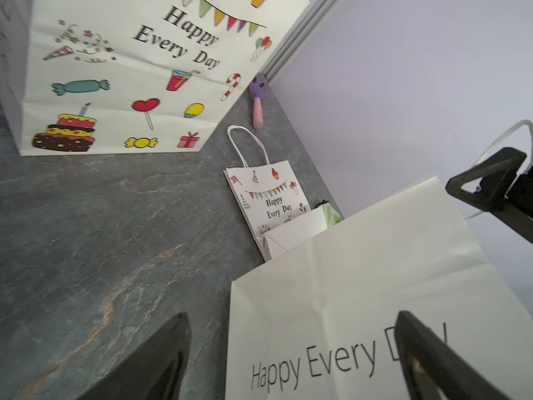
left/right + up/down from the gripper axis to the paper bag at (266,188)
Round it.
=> left 0.05 meters, down 0.12 meters
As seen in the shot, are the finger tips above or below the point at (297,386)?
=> above
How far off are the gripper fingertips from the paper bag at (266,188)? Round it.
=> 0.40 meters
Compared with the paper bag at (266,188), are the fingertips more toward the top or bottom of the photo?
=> bottom
